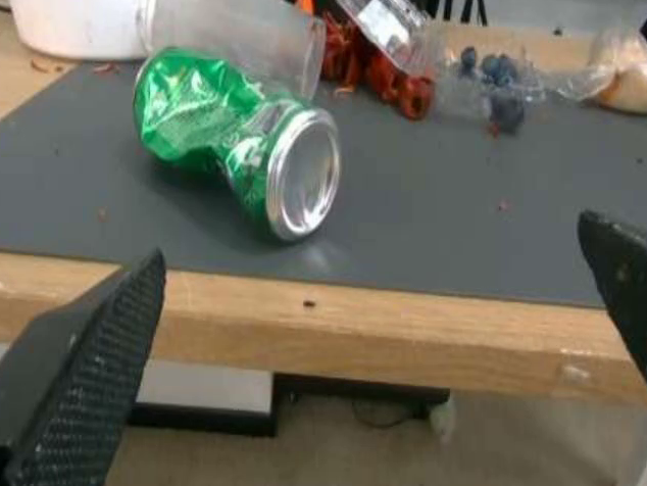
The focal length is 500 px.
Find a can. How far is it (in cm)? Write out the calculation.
Position in the image: (213, 128)
Edge pixels: (142, 67), (335, 196)
Apparent size = sqrt((335 - 142)^2 + (196 - 67)^2) = 232 px
Physical size: about 14.0 cm
Depth = focal length * physical size / apparent size = 500 * 14.0 / 232 = 30.2 cm
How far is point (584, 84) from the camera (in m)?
0.509
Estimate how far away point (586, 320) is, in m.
0.242
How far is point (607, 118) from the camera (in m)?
0.497
